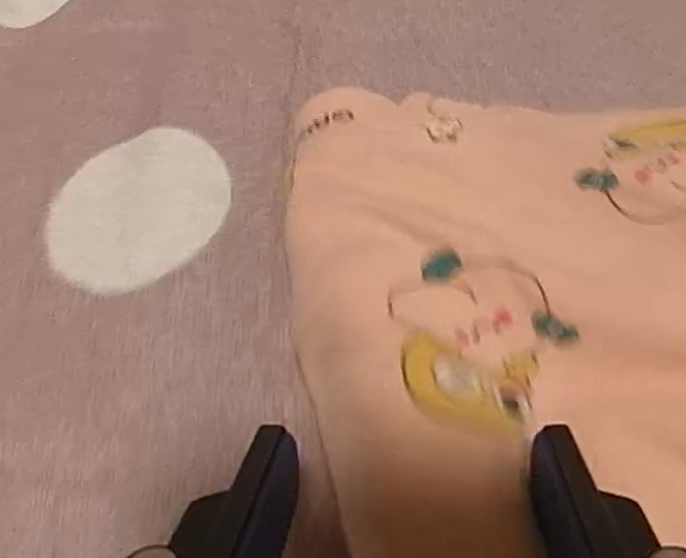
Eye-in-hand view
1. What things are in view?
Peach printed cloth, mauve spotted fabric, black gripper fingers
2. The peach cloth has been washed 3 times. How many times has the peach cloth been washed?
It has been washed 3 times.
3. how far away is the mauve polka-dot blanket at (132, 51) from the camera in this shot
Approx. 0.257 m
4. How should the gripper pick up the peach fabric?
Pinch a fold or edge of the soft cloth gently and lift it slowly so it doesn't snag.
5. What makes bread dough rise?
Yeast
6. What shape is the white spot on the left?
The white spot is a rounded oval.
